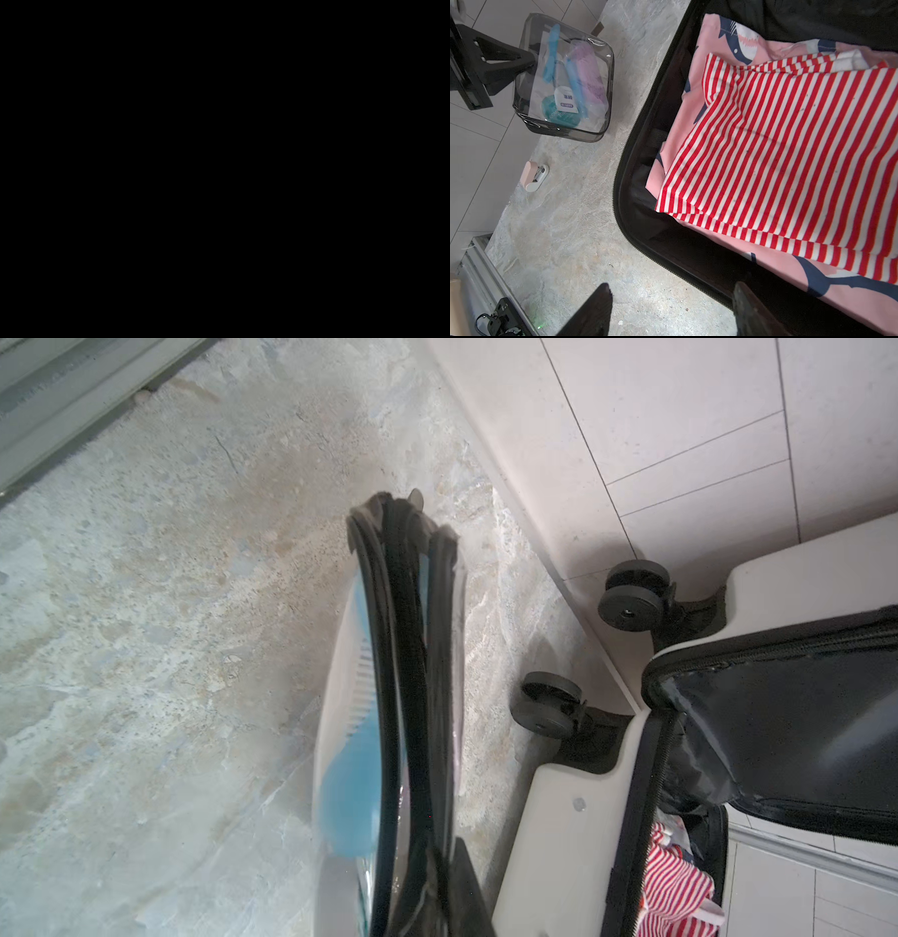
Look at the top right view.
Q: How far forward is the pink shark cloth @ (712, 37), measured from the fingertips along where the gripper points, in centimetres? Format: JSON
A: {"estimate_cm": 22}
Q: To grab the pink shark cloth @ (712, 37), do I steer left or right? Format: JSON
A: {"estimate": "right"}
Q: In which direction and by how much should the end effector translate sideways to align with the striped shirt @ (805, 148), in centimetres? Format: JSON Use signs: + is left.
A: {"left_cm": -14}
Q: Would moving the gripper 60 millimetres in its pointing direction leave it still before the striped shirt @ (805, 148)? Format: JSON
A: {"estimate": true}
